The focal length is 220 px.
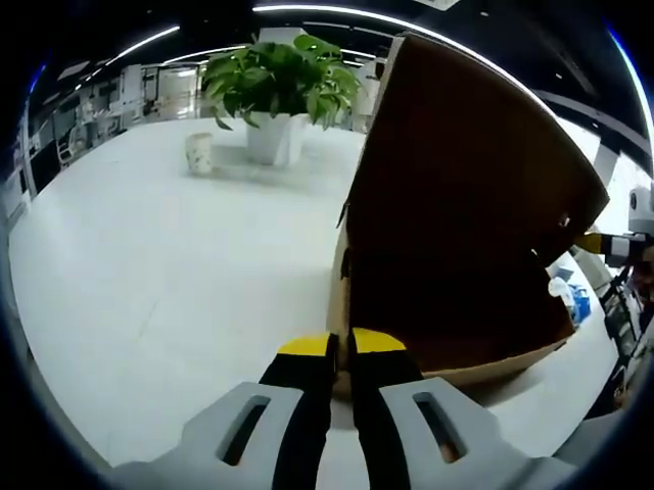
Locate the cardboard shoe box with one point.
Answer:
[450,306]

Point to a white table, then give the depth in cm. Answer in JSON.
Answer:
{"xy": [153, 265], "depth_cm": 20.1}

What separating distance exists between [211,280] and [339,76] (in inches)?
19.16

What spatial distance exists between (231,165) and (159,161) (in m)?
0.254

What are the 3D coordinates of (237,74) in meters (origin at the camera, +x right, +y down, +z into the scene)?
(-0.182, -0.300, 0.286)

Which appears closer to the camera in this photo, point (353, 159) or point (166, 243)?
point (166, 243)

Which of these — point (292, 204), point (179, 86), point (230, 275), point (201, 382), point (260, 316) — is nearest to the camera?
point (201, 382)

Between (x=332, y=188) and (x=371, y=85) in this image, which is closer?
(x=332, y=188)

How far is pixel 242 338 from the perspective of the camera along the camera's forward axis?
0.565ft

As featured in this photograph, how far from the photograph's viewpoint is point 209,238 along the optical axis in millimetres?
261

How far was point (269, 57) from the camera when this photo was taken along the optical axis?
0.296 m

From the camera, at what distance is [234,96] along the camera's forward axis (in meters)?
0.338

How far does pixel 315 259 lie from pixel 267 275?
0.064m

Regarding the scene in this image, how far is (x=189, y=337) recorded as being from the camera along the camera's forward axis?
155 millimetres

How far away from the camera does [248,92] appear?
0.329m

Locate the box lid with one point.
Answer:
(470, 153)

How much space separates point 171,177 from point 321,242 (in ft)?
1.265

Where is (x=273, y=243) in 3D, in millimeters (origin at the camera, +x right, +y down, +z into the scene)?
(-83, 10, 278)

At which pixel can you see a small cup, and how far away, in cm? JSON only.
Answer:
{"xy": [198, 153], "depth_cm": 36.1}

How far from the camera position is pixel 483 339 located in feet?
0.593

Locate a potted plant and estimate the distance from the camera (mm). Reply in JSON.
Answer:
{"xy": [278, 87], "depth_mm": 334}

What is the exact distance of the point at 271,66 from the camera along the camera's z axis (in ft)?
1.010
